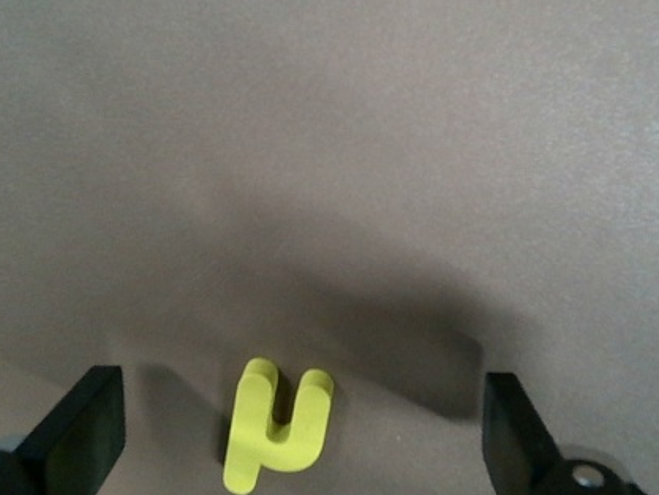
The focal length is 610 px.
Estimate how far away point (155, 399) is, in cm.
15.7
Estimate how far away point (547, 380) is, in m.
0.150
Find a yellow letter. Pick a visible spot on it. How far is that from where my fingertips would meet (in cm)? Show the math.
Where the fingertips would meet: pixel (304, 401), depth ≈ 16.4 cm
Yellow letter: pixel (272, 446), depth ≈ 14.5 cm
Ahead = object depth - fingertip depth = 14.5 - 16.4 = -1.9 cm
Right of the fingertips ≈ -0.6 cm
Down from the fingertips ≈ 0.4 cm
Distance = sqrt(ahead^2 + right^2 + down^2) = sqrt((-1.9)^2 + (-0.6)^2 + 0.4^2) = 2.0 cm
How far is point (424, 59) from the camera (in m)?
0.138
